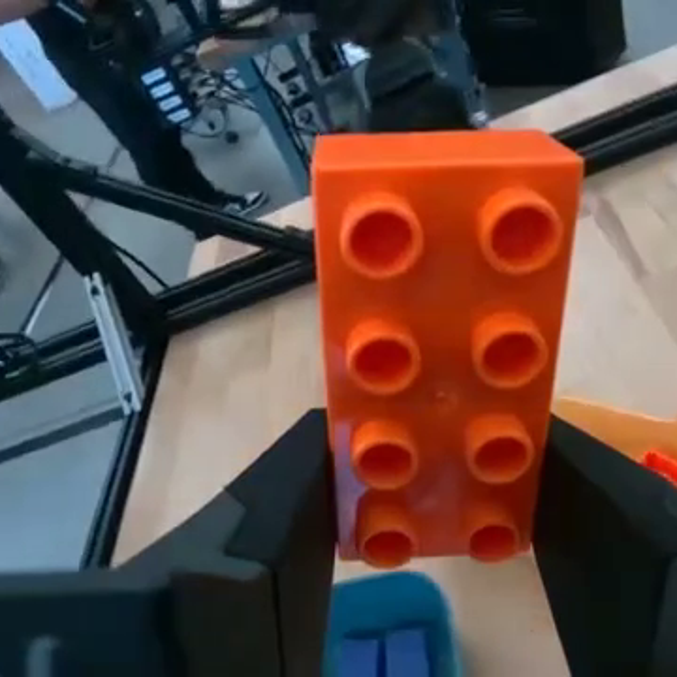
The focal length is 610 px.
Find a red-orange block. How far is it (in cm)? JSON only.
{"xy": [440, 339], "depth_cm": 8.0}
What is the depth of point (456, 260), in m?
0.08
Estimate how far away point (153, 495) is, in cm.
52.4
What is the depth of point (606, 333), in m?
0.46
